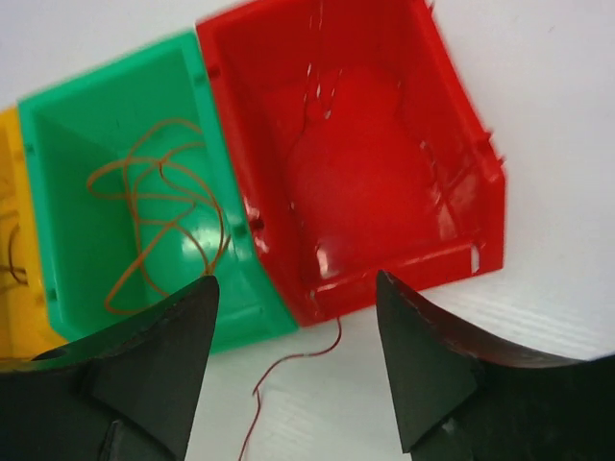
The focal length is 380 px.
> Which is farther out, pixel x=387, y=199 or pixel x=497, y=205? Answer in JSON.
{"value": "pixel x=387, y=199"}
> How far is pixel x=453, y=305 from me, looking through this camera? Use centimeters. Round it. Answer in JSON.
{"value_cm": 24}
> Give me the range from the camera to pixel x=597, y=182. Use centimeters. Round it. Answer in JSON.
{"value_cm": 23}
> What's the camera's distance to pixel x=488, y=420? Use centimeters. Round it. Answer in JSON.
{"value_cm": 6}
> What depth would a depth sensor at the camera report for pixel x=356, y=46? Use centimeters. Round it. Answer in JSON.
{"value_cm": 24}
